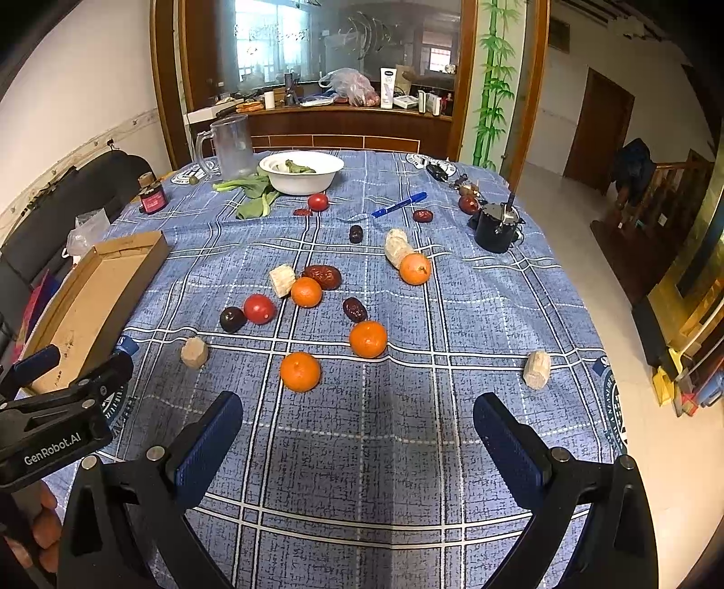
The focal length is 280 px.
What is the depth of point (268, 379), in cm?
23.4
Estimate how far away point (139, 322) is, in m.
0.266
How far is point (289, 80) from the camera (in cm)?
84.2
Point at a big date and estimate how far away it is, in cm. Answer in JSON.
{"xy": [322, 277], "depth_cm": 29.3}
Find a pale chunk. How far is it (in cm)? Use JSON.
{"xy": [282, 281], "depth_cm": 28.3}
